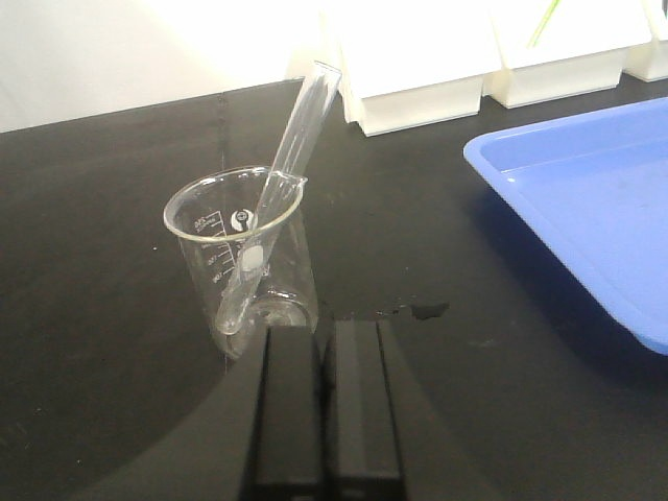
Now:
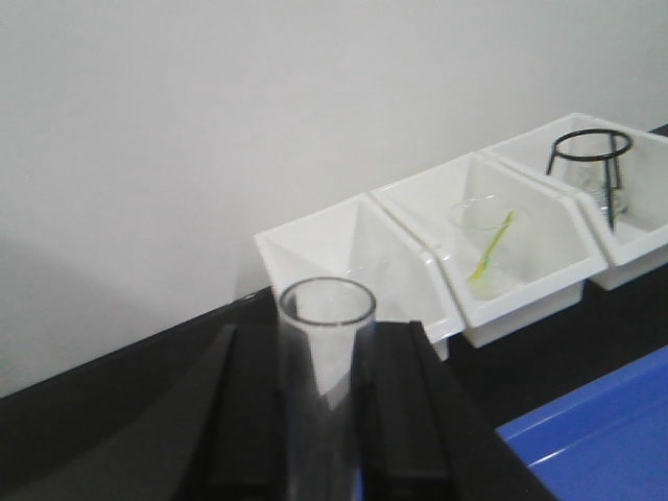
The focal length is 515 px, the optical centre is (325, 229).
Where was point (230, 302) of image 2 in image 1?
[280, 80]
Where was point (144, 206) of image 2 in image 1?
out of view
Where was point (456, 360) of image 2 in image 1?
[482, 114]
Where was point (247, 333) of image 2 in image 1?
on the gripper
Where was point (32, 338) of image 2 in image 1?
[96, 66]
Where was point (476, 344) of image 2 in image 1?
[504, 103]
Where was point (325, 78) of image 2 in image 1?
out of view
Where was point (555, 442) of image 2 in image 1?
[561, 148]
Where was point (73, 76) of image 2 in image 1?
out of view
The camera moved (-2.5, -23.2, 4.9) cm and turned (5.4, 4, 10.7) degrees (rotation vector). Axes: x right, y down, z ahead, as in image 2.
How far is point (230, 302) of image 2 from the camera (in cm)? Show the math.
Match in image 1: (280, 80)
Lens distortion: small
Without the rotation = (280, 80) rotated by (-5.4, -4, -10.7) degrees = (223, 144)
Parallax in y = 144 - 302 = -158 px
Pixels from centre = 144 - 229 = -85 px
Depth = (focal length × move down - pixels from centre × move ahead) / parallax = (515 × (-23.2) - (-85) × 4.9) / (-158) = (-11948 - (-416.5)) / (-158) = -11531.5 / (-158) = 73.0 cm
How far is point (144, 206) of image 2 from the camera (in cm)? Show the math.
Match in image 1: out of view, so can't triangulate
Estimated depth ≈ 64.1 cm
